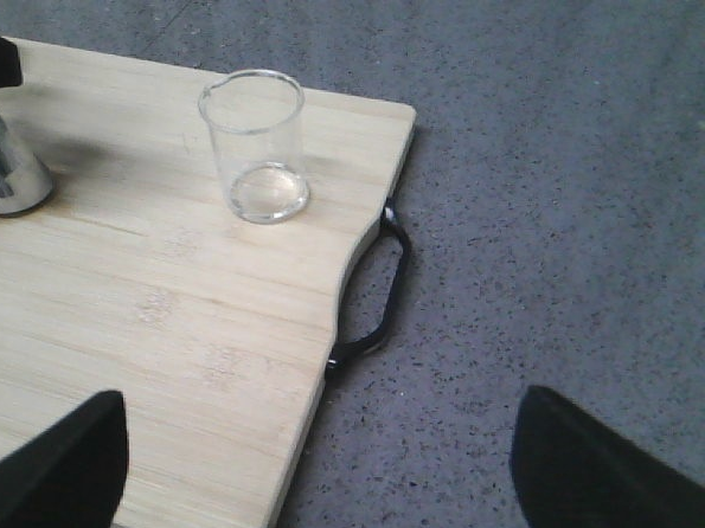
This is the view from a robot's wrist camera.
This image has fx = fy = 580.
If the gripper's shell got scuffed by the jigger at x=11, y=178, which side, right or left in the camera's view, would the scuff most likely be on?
left
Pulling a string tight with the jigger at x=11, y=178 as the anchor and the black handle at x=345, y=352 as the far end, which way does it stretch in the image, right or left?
right
